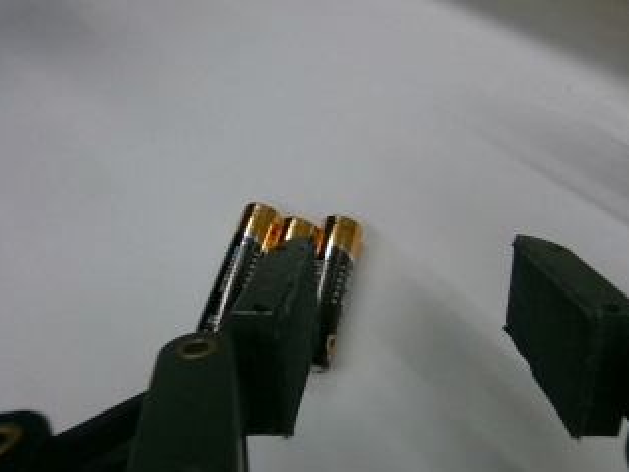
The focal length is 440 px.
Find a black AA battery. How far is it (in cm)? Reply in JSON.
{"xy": [343, 230], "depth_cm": 14.7}
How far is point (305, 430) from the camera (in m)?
0.126
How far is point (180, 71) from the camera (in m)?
0.209
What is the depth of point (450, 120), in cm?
18.1
